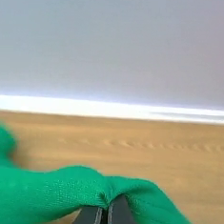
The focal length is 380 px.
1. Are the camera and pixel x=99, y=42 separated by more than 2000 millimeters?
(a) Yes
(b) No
(b) No
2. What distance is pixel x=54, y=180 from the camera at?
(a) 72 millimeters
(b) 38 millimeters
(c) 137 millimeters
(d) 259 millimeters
(c) 137 millimeters
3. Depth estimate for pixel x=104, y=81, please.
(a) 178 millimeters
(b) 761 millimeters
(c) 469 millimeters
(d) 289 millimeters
(b) 761 millimeters
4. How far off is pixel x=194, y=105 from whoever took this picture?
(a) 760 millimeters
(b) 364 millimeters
(a) 760 millimeters
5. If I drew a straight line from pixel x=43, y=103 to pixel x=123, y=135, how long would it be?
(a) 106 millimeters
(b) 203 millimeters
(b) 203 millimeters
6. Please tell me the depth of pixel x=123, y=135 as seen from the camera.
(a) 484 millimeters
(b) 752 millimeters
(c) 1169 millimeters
(b) 752 millimeters
